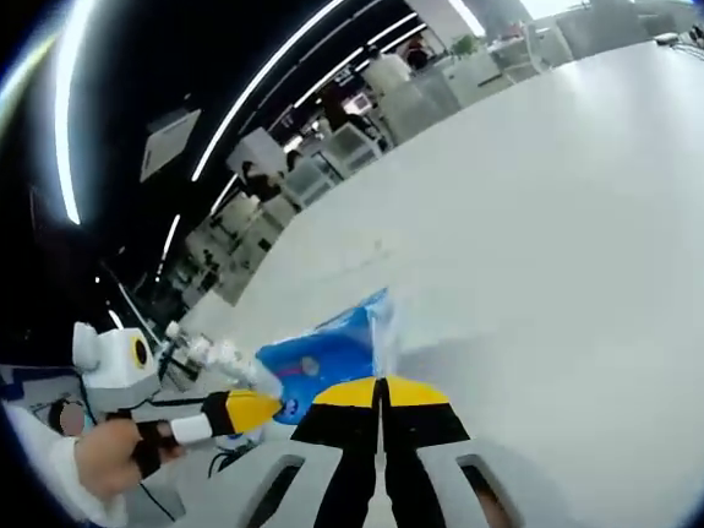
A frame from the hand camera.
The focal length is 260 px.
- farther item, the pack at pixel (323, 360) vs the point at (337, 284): the point at (337, 284)
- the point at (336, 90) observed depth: 2.74 metres
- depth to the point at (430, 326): 0.24 metres
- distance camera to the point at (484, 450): 0.05 metres
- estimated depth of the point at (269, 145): 4.38 metres
